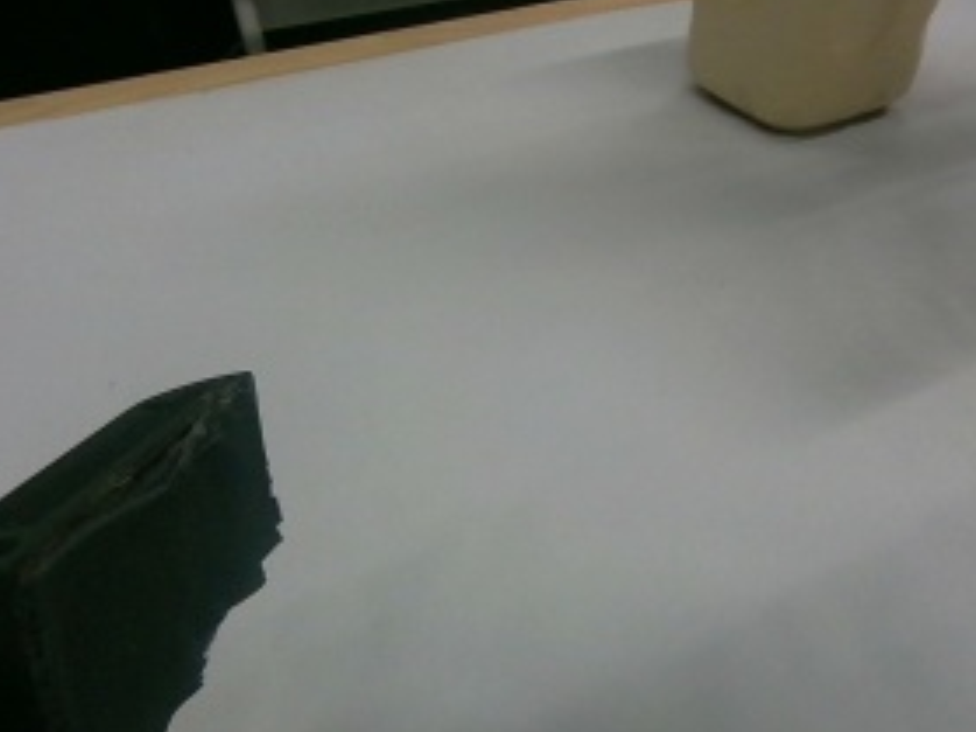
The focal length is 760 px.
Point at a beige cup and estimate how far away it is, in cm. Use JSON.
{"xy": [809, 22], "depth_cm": 28.8}
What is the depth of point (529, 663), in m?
0.151
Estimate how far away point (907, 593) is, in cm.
16.2
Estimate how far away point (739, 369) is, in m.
0.215
